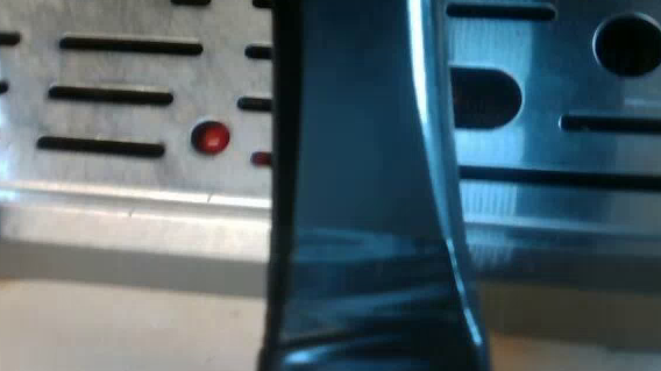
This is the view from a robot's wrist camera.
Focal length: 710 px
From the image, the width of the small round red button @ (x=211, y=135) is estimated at 1.0 centimeters.
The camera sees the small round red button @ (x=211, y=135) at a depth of 19.8 centimeters.
